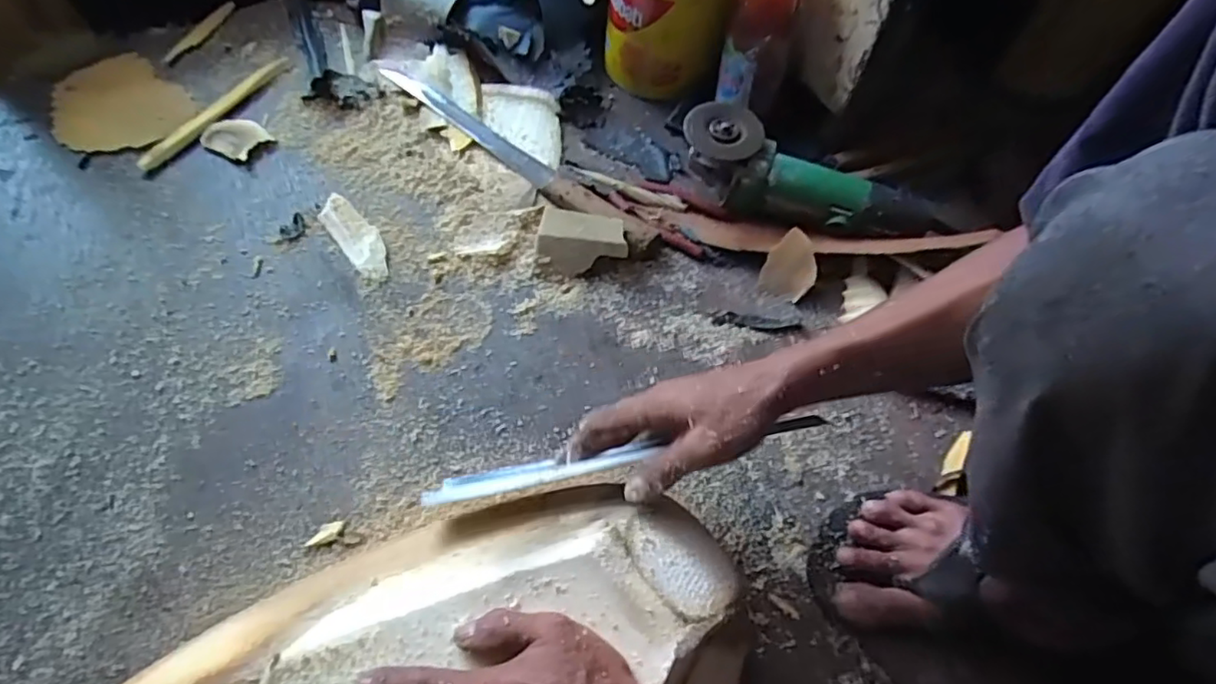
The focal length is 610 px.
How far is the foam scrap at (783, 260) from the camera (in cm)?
62.9
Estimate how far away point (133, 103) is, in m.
0.757
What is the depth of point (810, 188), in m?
0.607
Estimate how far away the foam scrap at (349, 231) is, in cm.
68.1
